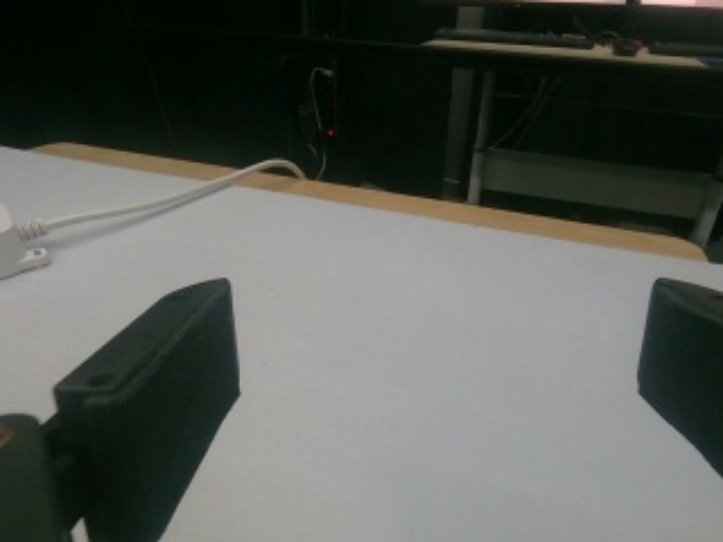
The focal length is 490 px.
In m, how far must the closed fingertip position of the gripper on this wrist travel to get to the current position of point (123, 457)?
0.069

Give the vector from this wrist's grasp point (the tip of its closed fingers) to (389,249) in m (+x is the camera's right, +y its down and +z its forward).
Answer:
(0.009, -0.023, 0.273)

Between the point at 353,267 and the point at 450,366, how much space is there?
12.2 cm

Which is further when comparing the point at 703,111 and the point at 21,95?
the point at 703,111

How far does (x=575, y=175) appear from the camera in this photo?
172.4cm

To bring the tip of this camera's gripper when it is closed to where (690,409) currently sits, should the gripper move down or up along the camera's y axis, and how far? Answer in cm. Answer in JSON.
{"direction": "down", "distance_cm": 1.9}

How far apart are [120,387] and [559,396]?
0.747 feet

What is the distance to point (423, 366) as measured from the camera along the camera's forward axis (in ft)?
0.853

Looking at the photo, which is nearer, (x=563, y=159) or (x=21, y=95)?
(x=21, y=95)

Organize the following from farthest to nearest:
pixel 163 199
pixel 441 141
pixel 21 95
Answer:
pixel 441 141 > pixel 21 95 > pixel 163 199

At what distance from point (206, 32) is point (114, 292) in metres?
1.214

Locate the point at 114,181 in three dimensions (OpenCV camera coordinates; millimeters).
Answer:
(-248, -90, 504)

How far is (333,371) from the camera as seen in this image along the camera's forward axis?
0.257m

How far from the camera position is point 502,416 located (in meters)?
0.229

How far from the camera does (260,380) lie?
249mm

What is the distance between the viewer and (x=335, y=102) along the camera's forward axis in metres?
2.129

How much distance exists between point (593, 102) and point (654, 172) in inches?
15.56

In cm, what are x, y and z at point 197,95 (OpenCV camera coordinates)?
(-59.5, -63.9, 181.4)

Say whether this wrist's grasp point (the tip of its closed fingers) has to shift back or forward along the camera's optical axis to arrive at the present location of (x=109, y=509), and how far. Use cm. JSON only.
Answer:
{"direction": "back", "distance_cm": 5.2}

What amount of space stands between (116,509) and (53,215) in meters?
0.442

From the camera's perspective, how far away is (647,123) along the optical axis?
177.7cm

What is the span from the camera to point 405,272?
1.159 ft

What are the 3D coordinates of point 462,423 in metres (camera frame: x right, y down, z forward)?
(0.047, 0.071, 0.225)

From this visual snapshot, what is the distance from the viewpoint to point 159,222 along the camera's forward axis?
0.421m

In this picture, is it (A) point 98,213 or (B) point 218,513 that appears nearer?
(B) point 218,513

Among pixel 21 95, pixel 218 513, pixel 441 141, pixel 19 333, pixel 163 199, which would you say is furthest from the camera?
pixel 441 141

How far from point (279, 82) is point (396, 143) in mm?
673
